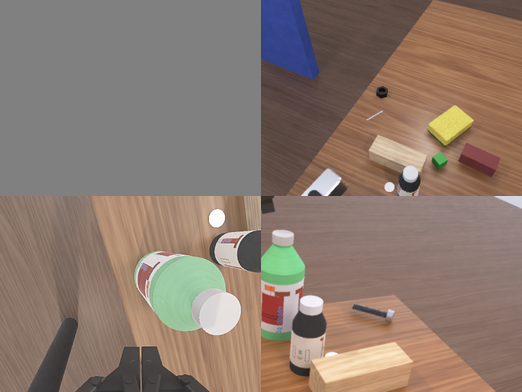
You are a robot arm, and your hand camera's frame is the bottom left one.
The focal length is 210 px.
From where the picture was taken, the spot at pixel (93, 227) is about 108.8 centimeters away.
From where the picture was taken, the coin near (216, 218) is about 28.2 centimeters away.
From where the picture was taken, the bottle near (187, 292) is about 15.4 centimeters away.
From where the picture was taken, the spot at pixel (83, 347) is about 123.9 centimeters away.
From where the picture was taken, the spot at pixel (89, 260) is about 112.4 centimeters away.
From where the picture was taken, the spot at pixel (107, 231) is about 27.1 centimeters away.
